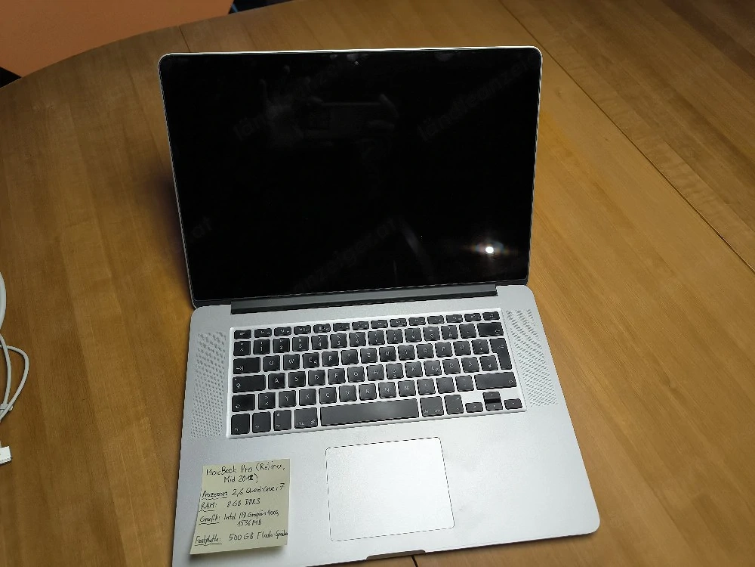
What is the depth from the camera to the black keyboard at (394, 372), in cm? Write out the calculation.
Edges: (231, 385), (512, 361)
Real size parallel to the image plane ≈ 27.8 cm
Size in pixels = √((512 − 231)² + (385 − 361)²) = 282 px
Focal length ≈ 520 px
Distance = focal length × real size ÷ size in pixels = 520 × 27.8 ÷ 282 = 51.3 cm
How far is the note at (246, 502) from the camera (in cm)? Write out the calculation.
Edges: (197, 508), (288, 508)
Real size parallel to the image plane ≈ 7.7 cm
Size in pixels = 288 − 197 = 91 px
Distance = focal length × real size ÷ size in pixels = 520 × 7.7 ÷ 91 = 44.0 cm
